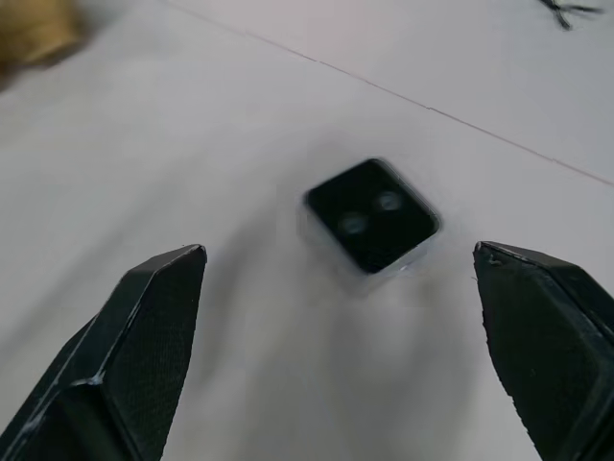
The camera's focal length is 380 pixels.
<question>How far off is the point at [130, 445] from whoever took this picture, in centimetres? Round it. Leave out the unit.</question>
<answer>6</answer>
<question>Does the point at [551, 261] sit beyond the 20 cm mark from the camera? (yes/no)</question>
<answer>No</answer>
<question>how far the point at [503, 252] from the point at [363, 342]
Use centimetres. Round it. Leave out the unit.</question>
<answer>6</answer>
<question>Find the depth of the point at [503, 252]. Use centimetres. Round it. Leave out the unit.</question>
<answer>9</answer>
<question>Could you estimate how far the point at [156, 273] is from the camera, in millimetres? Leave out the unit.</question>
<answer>73</answer>
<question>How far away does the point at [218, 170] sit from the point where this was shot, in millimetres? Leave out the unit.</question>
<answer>172</answer>
